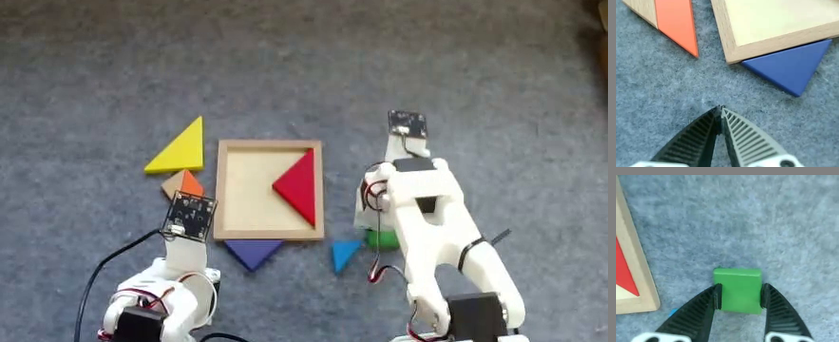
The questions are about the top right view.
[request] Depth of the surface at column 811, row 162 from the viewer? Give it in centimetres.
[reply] 12.7 centimetres
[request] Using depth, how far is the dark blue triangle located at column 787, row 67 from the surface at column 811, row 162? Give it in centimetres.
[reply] 7.0 centimetres
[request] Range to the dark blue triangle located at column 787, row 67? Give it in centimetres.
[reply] 12.3 centimetres
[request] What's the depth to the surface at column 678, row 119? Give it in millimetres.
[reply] 133 millimetres
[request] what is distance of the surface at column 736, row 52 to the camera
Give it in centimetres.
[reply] 12.6 centimetres
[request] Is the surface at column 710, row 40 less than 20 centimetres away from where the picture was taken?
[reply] yes
